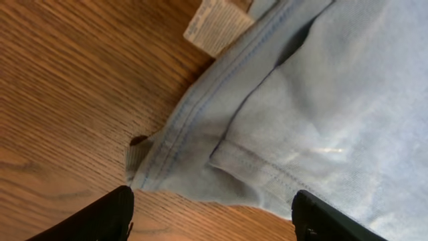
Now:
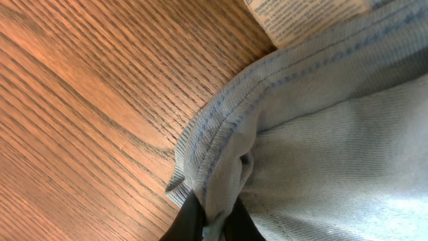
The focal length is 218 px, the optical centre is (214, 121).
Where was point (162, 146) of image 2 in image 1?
[21, 163]
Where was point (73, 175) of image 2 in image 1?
out of view
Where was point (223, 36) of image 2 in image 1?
[34, 83]
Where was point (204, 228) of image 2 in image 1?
on the gripper
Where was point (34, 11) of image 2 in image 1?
out of view
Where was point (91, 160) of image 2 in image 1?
out of view
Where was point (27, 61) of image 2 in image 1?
out of view
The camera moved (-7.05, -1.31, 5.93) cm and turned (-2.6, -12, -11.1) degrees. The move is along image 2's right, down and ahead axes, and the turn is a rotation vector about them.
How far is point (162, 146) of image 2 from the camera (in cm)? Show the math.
In image 1: (21, 163)
Lens distortion: small
Without the rotation = (21, 163) rotated by (2.6, 12, 11.1) degrees = (88, 119)
Disparity in x = 88 - 162 = -74 px
Pixels from centre = 88 - 214 = -126 px
Depth = (focal length · move right - pixels from centre · move ahead) / disparity = (218 · (-7.05) - (-126) · 5.93) / (-74) = (-1536.9 - (-747.18)) / (-74) = -789.72 / (-74) = 10.7 cm
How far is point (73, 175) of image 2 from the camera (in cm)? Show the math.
In image 1: out of view, so can't triangulate
Depth ≈ 12.6 cm
